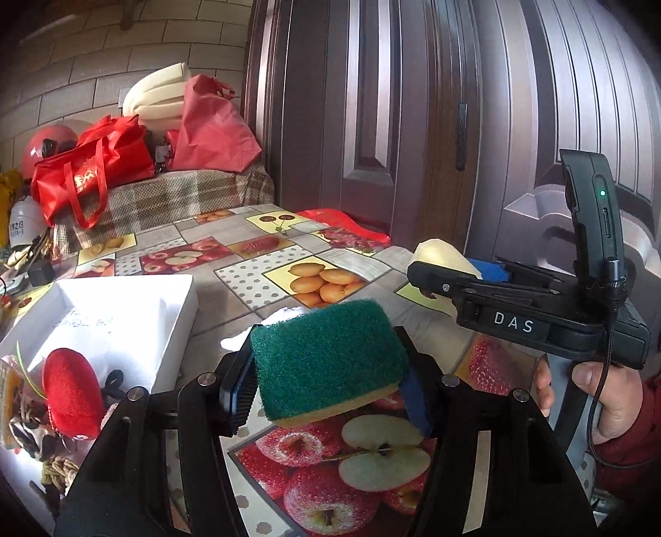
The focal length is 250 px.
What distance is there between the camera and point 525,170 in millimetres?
413

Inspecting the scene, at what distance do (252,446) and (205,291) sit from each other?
0.221 meters

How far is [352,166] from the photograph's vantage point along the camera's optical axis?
792 millimetres

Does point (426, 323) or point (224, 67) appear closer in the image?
point (426, 323)

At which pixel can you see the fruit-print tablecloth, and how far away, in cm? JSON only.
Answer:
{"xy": [248, 264], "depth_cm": 37.5}

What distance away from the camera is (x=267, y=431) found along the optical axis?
148 millimetres

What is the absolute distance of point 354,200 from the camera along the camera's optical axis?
2.707ft

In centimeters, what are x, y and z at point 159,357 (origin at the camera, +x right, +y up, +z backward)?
(-13.0, -6.8, -15.8)

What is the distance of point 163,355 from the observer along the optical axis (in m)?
0.148

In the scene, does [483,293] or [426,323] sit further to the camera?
[426,323]

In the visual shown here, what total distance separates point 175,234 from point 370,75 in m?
0.723

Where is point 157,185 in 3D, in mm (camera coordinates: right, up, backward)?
(-470, 235, -563)

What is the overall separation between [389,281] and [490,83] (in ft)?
1.757

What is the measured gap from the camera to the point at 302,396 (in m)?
0.081

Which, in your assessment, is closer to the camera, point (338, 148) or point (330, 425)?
point (330, 425)

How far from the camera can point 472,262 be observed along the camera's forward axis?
7.53 inches

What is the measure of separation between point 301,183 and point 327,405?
2.828 ft

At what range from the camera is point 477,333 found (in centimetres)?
24.5
